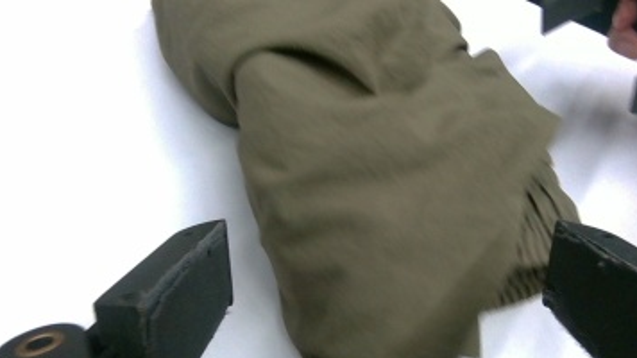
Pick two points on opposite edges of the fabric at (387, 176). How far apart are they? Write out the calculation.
True size ≈ 11.5 cm
Endpoints: (259, 224), (556, 115)
Size in the image = √((556 - 259)² + (224 - 115)²) = 316 px
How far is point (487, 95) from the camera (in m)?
0.15
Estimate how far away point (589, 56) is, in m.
0.37
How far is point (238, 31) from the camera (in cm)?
15.0
